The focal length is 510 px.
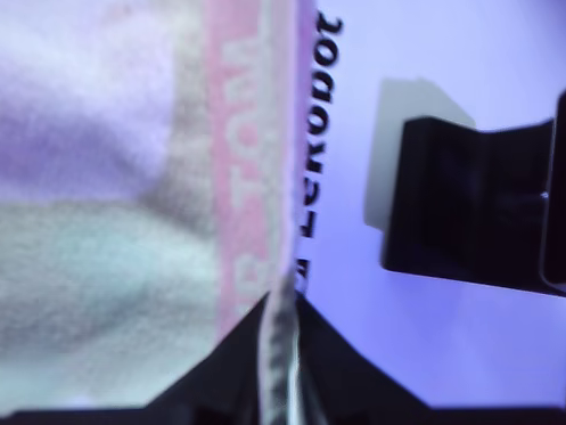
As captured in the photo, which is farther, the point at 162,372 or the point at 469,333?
the point at 469,333

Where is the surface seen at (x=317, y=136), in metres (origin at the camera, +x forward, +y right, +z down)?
(0.253, 0.017, -0.038)

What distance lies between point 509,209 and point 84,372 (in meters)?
0.21

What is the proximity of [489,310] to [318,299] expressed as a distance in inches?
4.75

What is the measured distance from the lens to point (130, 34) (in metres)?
0.21

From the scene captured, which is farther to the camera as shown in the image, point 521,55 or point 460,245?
point 521,55

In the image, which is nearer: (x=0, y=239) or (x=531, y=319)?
(x=0, y=239)

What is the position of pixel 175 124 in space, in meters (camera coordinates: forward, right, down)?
(0.220, -0.046, -0.038)

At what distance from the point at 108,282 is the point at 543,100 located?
27.9cm

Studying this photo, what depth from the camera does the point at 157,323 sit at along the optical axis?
21.3 centimetres

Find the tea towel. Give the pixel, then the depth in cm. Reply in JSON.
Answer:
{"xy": [64, 145], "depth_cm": 19.9}

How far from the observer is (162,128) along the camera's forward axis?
0.712 ft

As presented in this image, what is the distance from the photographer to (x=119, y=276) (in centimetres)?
20.8

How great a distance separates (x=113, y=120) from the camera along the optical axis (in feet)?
0.68

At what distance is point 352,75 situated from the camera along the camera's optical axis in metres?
0.26

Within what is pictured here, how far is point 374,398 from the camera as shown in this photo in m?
0.08

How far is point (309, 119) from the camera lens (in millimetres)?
251

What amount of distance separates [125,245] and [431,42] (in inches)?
7.72
